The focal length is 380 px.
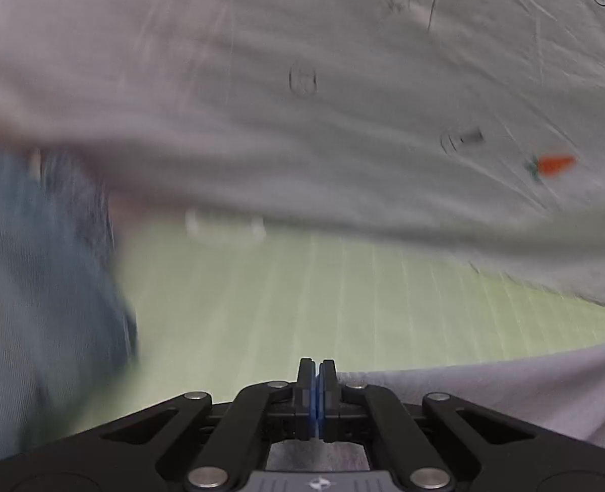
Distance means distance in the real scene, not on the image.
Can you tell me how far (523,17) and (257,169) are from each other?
36.5 centimetres

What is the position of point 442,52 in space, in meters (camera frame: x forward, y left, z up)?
(0.352, -0.150, 0.215)

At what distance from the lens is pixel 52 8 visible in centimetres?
27.5

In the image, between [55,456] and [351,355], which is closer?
[55,456]

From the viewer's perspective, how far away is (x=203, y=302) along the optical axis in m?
0.352

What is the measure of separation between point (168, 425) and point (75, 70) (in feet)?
1.339

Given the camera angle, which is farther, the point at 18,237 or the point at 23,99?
the point at 23,99

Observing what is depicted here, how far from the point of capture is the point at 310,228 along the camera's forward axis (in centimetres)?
47.8

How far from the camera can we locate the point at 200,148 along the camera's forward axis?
16.27 inches

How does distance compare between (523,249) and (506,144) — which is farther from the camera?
(523,249)

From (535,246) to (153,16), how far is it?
1.850 ft

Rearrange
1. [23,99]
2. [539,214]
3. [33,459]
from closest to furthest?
[33,459]
[23,99]
[539,214]

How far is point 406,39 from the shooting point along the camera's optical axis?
35.1cm

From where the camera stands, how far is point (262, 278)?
393 mm

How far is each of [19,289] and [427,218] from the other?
0.443m

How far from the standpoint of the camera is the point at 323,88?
1.282ft

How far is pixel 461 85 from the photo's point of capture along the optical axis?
0.369 metres

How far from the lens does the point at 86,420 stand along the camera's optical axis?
23.1cm

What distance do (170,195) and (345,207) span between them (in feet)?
0.726

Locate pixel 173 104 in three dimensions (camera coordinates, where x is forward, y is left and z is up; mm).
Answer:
(384, 145, 161)

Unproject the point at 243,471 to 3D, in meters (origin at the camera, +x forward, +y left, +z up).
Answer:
(0.060, 0.012, -0.042)

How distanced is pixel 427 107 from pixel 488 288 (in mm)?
240

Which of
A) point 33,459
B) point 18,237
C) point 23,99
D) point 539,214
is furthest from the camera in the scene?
point 539,214
